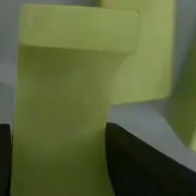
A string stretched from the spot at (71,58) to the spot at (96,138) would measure 1 inch.
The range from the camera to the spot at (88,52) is 4 inches.
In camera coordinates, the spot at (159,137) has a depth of 7 inches.
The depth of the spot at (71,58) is 4 inches.
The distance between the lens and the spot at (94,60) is 4 inches.
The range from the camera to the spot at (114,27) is 3 inches.
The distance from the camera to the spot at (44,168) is 4 inches.
